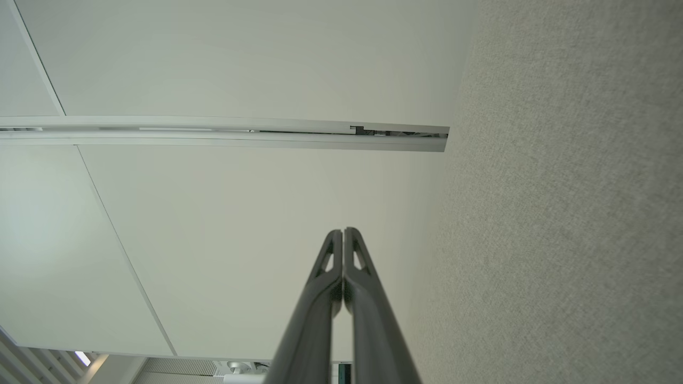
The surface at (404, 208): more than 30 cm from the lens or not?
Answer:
Yes.
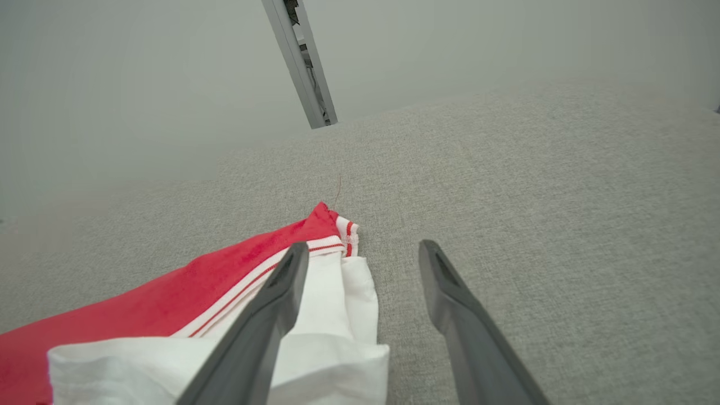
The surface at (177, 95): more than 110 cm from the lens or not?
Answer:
No.
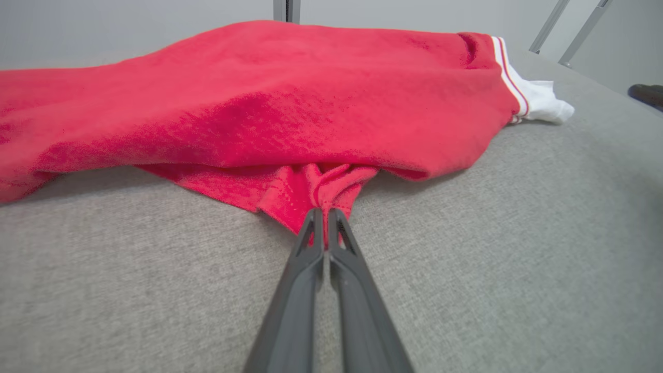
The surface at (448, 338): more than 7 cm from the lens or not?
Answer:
Yes.
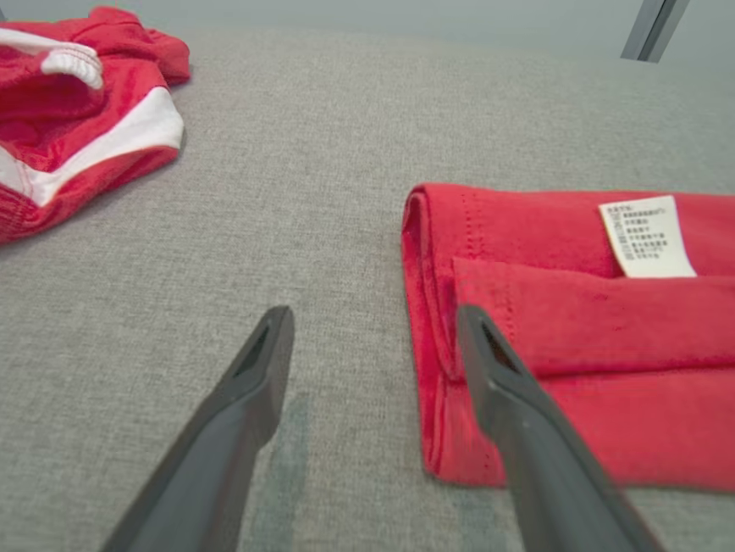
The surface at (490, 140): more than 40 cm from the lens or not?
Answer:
No.
